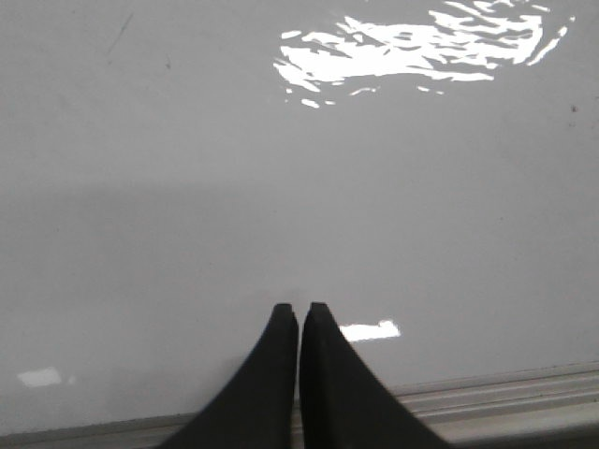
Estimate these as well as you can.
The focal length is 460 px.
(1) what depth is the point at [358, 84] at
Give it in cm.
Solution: Approx. 15.9 centimeters
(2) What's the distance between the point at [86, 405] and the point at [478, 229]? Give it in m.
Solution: Approx. 0.133 meters
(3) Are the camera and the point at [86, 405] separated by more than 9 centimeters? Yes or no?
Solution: Yes
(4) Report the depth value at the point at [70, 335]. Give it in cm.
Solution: Approx. 14.1 centimeters
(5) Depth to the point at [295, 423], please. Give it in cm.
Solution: Approx. 9.6 centimeters
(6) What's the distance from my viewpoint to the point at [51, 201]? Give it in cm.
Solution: Approx. 14.7 centimeters
